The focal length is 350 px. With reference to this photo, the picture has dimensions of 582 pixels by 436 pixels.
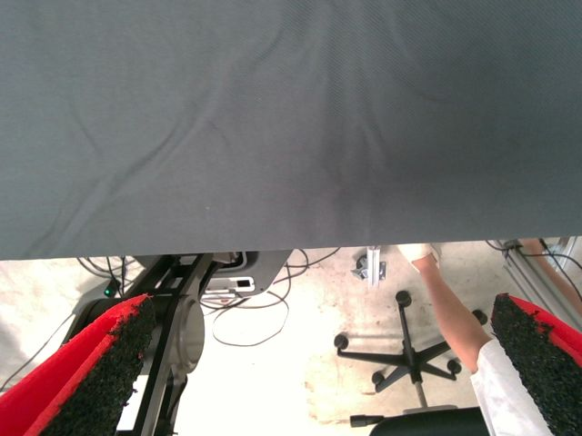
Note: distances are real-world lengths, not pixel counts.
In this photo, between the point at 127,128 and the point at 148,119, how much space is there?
0.014m

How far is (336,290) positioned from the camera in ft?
4.611

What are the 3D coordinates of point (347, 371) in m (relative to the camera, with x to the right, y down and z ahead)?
(0.263, 0.711, 1.685)

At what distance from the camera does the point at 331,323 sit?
4.940 feet

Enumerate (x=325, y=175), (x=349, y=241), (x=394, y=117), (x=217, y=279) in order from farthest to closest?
1. (x=217, y=279)
2. (x=349, y=241)
3. (x=325, y=175)
4. (x=394, y=117)

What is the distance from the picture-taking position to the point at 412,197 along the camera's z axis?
22.4 cm

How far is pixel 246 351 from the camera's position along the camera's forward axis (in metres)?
1.629

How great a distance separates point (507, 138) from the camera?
201 mm

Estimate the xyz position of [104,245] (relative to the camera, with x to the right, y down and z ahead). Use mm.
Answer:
(-135, 15, 248)

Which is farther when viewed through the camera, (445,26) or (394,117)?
(394,117)

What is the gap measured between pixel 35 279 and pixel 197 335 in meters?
1.242

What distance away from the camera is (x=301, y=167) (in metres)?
0.213

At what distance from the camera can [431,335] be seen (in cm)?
154.0

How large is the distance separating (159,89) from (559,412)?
0.671 feet

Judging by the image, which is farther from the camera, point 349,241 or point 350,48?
point 349,241

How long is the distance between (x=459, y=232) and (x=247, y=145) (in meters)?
0.153

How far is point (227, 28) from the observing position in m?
0.170

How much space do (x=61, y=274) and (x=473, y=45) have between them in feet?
5.379

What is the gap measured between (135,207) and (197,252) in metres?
0.052

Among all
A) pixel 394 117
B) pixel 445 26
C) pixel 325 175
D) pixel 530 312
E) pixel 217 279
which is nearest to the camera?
pixel 530 312

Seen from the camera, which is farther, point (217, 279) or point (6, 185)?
point (217, 279)

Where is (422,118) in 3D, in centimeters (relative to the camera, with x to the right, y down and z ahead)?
(7.2, -5.9, 19.5)

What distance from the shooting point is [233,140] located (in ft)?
0.667
